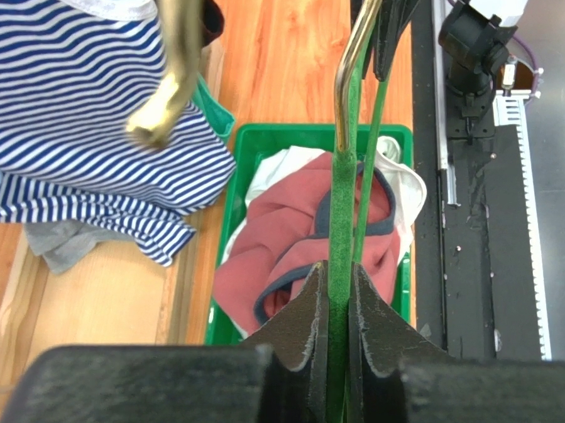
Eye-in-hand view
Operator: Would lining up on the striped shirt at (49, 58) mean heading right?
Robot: Nope.
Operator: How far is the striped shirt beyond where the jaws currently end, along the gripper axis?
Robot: 21.8 centimetres.
